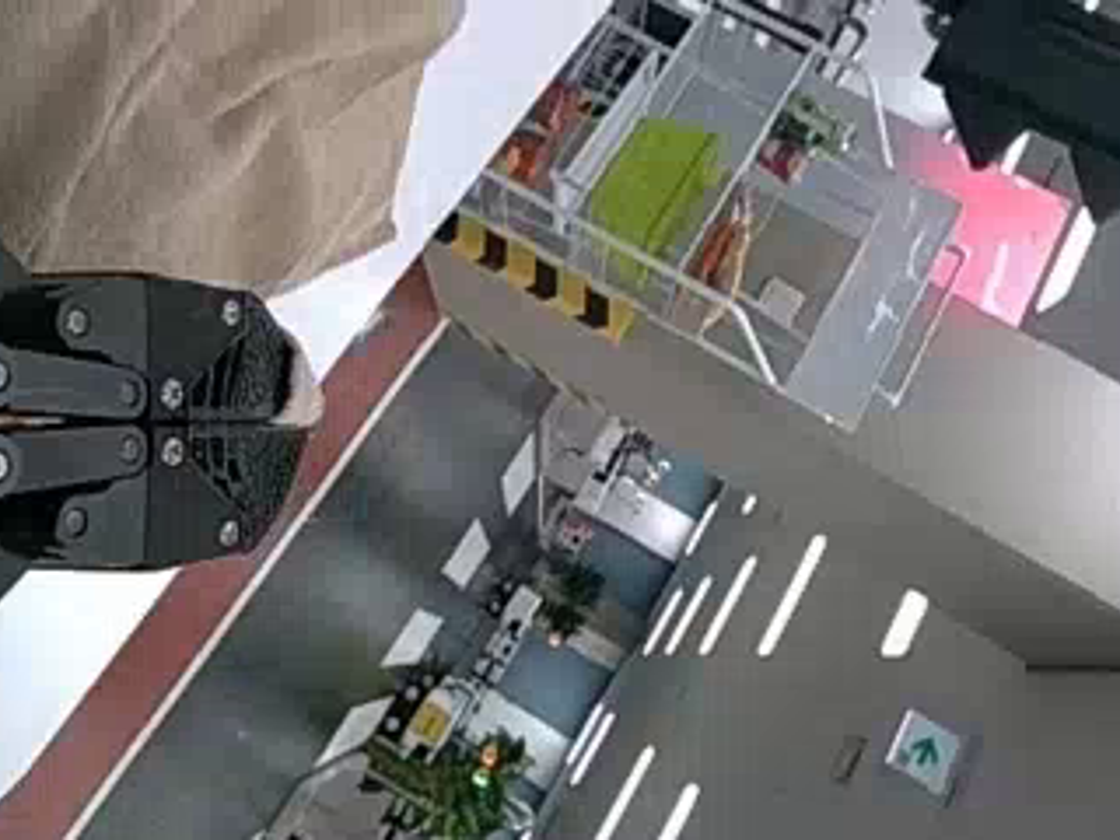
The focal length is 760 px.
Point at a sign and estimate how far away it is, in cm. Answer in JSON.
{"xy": [929, 743], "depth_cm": 287.9}
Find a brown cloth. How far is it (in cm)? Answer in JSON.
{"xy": [166, 134], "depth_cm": 34.9}
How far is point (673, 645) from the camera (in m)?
10.610
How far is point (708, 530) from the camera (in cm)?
1335.6
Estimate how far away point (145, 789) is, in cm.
314.6
